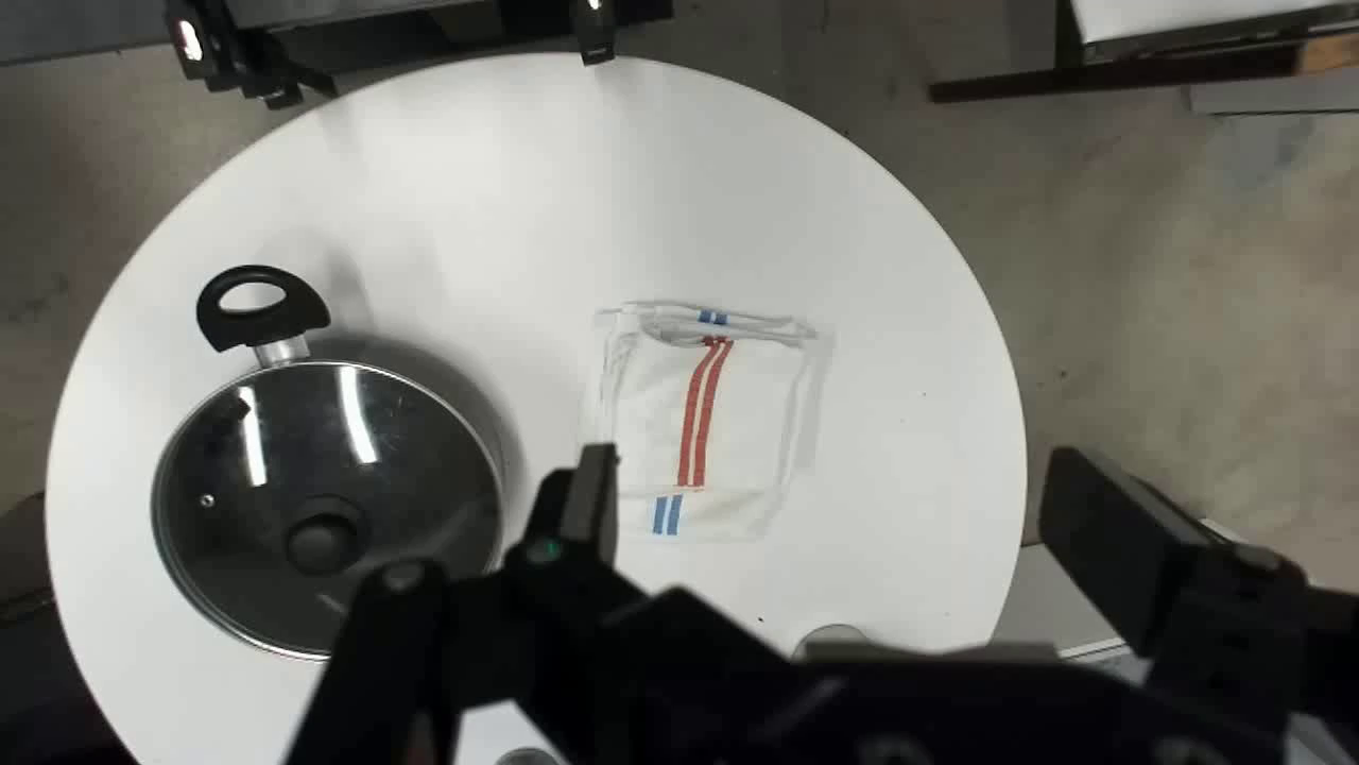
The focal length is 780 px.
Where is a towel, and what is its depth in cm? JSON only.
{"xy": [695, 396], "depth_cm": 65.8}
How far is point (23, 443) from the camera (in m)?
1.32
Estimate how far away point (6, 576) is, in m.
1.00
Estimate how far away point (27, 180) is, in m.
1.20
